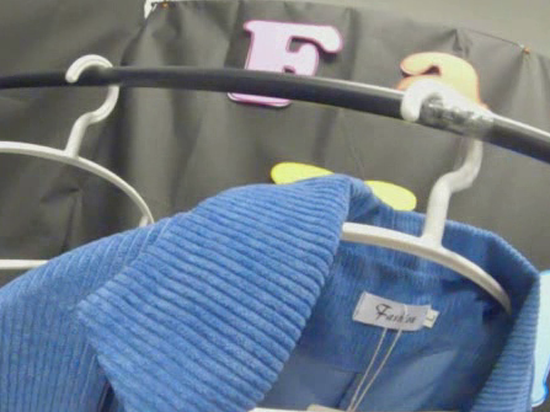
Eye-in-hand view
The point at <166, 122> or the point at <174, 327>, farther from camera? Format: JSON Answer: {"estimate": "point at <166, 122>"}
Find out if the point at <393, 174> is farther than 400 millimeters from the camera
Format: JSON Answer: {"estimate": true}
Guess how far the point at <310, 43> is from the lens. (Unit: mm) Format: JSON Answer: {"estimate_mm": 1068}
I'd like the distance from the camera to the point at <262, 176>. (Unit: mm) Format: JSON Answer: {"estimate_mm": 1006}
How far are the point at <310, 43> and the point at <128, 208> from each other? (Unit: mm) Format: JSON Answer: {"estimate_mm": 754}
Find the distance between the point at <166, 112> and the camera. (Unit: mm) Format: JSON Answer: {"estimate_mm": 1057}
